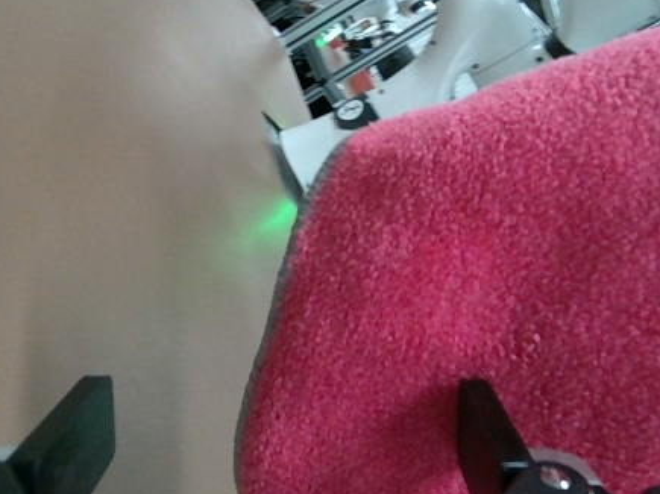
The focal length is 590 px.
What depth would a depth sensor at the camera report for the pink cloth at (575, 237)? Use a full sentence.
The pink cloth at (575, 237) is at a depth of 14.6 centimetres.
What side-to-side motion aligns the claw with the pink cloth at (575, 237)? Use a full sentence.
The lateral move that lines the hand up with the pink cloth at (575, 237) is 7.2 centimetres to the right.
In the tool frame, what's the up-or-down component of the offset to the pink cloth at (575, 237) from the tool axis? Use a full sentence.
Seen from the wrist camera, the pink cloth at (575, 237) sits off the gripper axis vertically, at 4.7 centimetres up.
